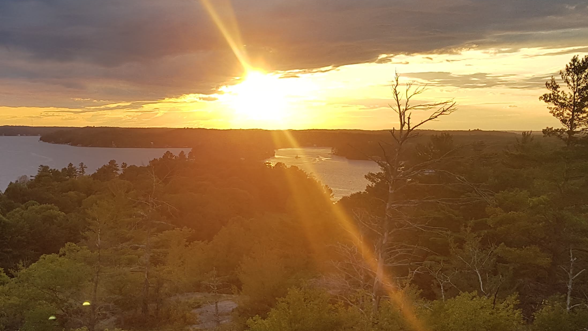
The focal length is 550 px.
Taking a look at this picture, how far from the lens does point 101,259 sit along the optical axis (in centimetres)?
3434

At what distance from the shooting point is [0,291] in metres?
31.3

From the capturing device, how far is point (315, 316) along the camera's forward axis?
1674cm

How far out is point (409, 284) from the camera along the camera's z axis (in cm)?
2353

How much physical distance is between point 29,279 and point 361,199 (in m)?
25.7

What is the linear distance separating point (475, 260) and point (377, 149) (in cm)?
931

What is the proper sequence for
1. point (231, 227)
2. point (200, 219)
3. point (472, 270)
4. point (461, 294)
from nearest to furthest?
1. point (461, 294)
2. point (472, 270)
3. point (231, 227)
4. point (200, 219)

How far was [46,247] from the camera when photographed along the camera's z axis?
185 feet

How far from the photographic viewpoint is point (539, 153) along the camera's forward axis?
4313 cm

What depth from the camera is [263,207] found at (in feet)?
245

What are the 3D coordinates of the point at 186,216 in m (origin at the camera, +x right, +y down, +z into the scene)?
(-13.31, 6.39, 66.53)

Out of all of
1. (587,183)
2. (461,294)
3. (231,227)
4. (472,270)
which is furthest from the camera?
(231,227)

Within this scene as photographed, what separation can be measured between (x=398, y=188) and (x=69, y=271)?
69.7 ft

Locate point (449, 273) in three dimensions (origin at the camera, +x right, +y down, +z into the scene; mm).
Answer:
(8821, 6350, 33604)

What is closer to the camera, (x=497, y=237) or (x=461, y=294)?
(x=461, y=294)

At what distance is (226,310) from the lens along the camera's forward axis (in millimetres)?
39488

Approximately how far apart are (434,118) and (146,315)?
86.1 feet

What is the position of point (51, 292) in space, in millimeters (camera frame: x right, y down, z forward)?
(-14740, 7750, 31386)

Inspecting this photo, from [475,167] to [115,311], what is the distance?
97.9 feet

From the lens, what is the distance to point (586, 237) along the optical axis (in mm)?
34774

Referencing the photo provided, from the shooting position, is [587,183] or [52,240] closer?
[587,183]

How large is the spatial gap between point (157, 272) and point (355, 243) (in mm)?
19479

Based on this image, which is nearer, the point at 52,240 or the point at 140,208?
the point at 140,208
